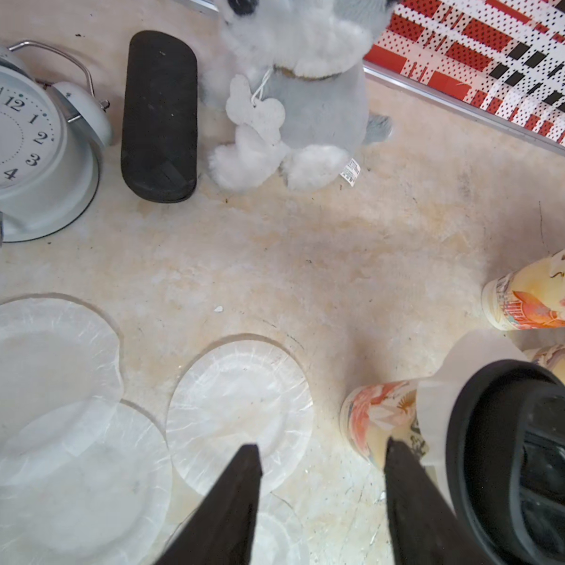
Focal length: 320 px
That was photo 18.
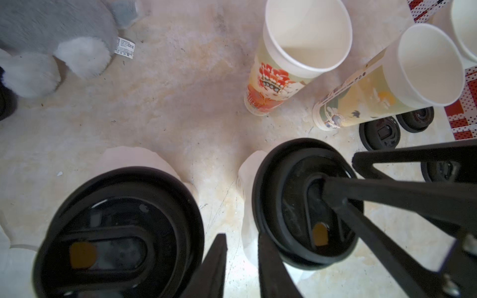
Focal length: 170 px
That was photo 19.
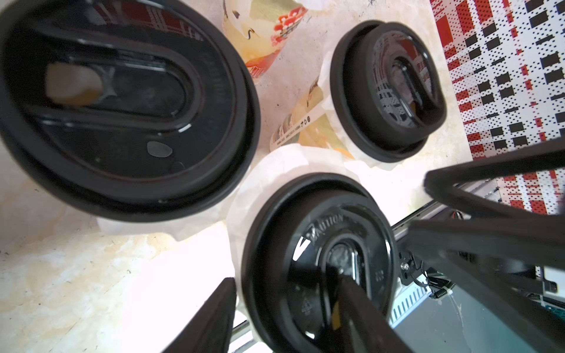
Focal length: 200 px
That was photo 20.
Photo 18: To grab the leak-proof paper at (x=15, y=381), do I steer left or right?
left
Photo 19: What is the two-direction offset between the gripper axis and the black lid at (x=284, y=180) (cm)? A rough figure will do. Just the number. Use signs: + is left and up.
[-3, 2]
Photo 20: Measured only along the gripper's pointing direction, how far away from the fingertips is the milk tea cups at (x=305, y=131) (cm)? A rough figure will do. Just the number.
11
